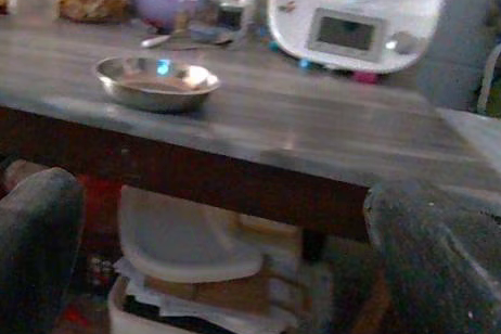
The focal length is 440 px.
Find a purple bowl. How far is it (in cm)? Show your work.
Location: (158, 7)
Edges: (135, 4), (192, 14)
Span in the image = √((192 − 135)² + (14 − 4)²) = 58 px
Physical span ≈ 11.2 cm
Depth = focal length × physical span ÷ span in the image = 440 × 11.2 ÷ 58 = 85.0 cm
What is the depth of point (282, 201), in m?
0.407
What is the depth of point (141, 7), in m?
0.820
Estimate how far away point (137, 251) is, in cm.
84.6
